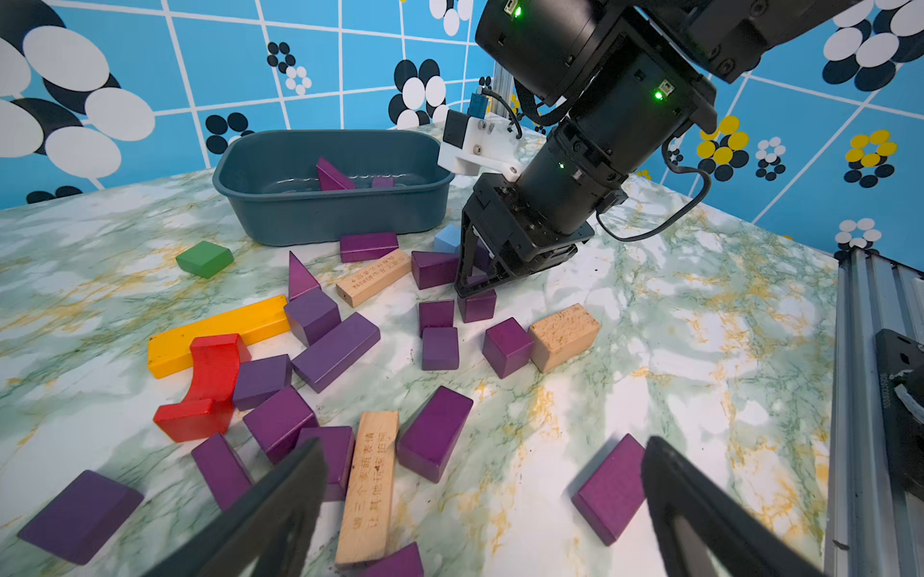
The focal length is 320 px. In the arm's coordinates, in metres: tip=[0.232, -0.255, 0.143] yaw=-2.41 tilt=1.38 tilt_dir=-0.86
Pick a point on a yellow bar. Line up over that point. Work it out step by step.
Yellow bar: at (258, 321)
Spot straight below the gripper: (451, 574)
Error right in the image ≈ -0.166 m
Error up in the image ≈ 0.140 m
Image right, in the arm's axes = (cos(yaw), sin(yaw)) = (cos(-2.41), sin(-2.41)) = (-0.744, -0.668)
Image up, in the arm's axes = (-sin(yaw), cos(yaw)) = (0.668, -0.744)
Move = error right × image right + error up × image up = -0.166 × (-0.744, -0.668) + 0.140 × (0.668, -0.744) = (0.217, 0.007) m
New position = tip + move = (0.232, -0.255) + (0.217, 0.007) = (0.449, -0.248) m
Distance to move = √(0.217² + 0.007²) = 0.217 m
Lined up already (within 0.02 m)? 0.217 ≥ 0.02, so no
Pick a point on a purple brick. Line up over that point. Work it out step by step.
Purple brick: at (608, 499)
Spot straight below the gripper: (451, 574)
Error right in the image ≈ 0.093 m
Error up in the image ≈ 0.032 m
Image right, in the arm's axes = (cos(yaw), sin(yaw)) = (cos(-2.41), sin(-2.41)) = (-0.744, -0.668)
Image up, in the arm's axes = (-sin(yaw), cos(yaw)) = (0.668, -0.744)
Move = error right × image right + error up × image up = 0.093 × (-0.744, -0.668) + 0.032 × (0.668, -0.744) = (-0.048, -0.086) m
New position = tip + move = (0.232, -0.255) + (-0.048, -0.086) = (0.184, -0.341) m
Distance to move = √((-0.048)² + (-0.086)²) = 0.098 m
Lined up already (within 0.02 m)? 0.098 ≥ 0.02, so no
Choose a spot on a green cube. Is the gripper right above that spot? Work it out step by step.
Green cube: at (207, 257)
Spot straight below the gripper: (451, 574)
Error right in the image ≈ -0.246 m
Error up in the image ≈ 0.206 m
Image right, in the arm's axes = (cos(yaw), sin(yaw)) = (cos(-2.41), sin(-2.41)) = (-0.744, -0.668)
Image up, in the arm's axes = (-sin(yaw), cos(yaw)) = (0.668, -0.744)
Move = error right × image right + error up × image up = -0.246 × (-0.744, -0.668) + 0.206 × (0.668, -0.744) = (0.321, 0.011) m
New position = tip + move = (0.232, -0.255) + (0.321, 0.011) = (0.553, -0.244) m
Distance to move = √(0.321² + 0.011²) = 0.321 m
Lined up (within 0.02 m)? 0.321 ≥ 0.02, so no
